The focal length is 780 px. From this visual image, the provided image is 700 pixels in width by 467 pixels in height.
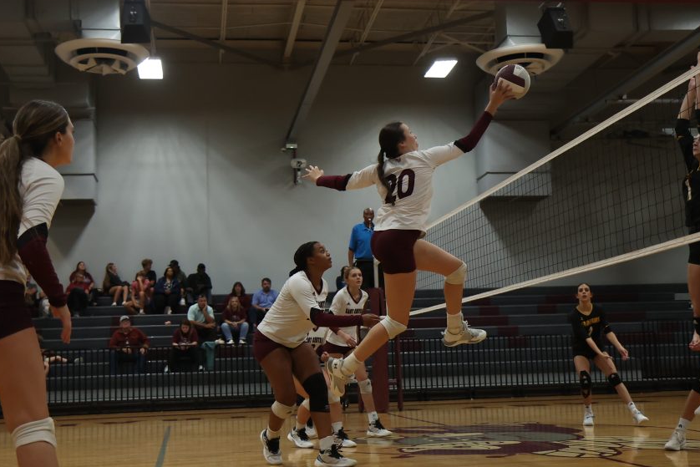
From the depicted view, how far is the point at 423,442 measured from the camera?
771cm

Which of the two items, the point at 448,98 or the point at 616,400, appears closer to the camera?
the point at 616,400

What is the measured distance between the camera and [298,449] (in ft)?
25.3

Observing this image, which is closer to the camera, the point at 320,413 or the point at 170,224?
the point at 320,413

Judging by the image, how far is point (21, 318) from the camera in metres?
2.85

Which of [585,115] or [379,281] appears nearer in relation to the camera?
[379,281]

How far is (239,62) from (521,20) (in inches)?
326

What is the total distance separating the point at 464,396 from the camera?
1433 cm

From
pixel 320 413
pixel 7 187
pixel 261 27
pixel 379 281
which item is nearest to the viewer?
pixel 7 187

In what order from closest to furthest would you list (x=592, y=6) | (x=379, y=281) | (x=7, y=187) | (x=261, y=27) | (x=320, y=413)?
1. (x=7, y=187)
2. (x=320, y=413)
3. (x=379, y=281)
4. (x=592, y=6)
5. (x=261, y=27)

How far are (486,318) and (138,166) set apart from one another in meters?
9.62

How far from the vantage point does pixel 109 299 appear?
60.3 feet

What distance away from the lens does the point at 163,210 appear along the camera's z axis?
20.1 metres

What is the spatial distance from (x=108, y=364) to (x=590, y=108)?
12910 mm

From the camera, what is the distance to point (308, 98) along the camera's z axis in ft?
57.9

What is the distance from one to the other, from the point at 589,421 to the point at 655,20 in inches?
401

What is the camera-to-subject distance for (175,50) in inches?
804

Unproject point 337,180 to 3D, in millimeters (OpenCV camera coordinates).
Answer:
(-97, -392, 5803)

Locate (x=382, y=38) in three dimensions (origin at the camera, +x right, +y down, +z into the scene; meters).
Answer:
(0.86, -5.07, 20.35)

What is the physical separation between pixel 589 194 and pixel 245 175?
8.76 m

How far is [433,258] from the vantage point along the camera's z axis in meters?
5.67

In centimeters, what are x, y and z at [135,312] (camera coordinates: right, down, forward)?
(-489, 181, 1763)

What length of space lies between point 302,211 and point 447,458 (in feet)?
48.0
